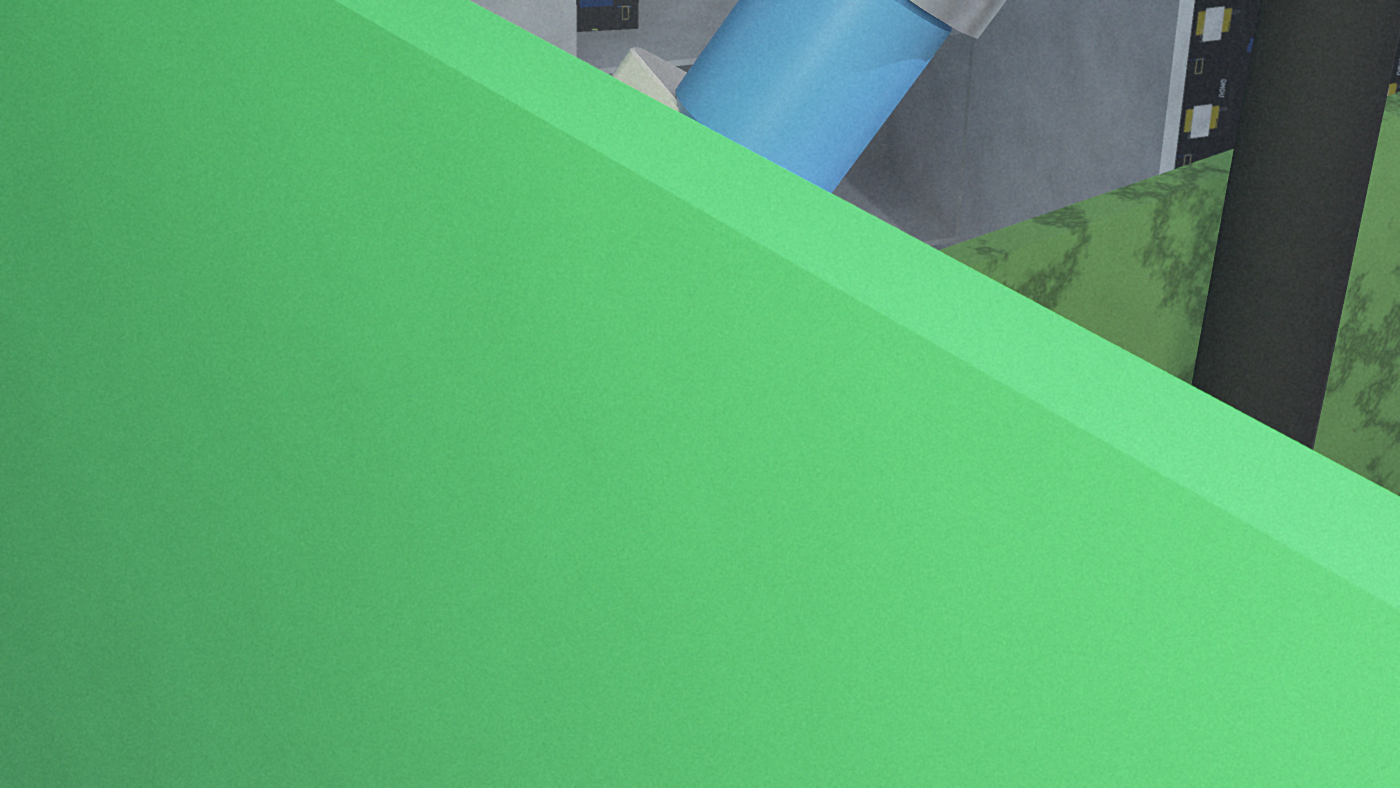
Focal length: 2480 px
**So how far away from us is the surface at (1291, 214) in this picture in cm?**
97.8

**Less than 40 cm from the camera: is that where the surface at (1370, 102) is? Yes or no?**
No

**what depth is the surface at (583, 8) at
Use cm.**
250.2

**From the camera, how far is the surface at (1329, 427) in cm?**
133.6

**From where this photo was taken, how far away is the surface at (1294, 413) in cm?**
102.0

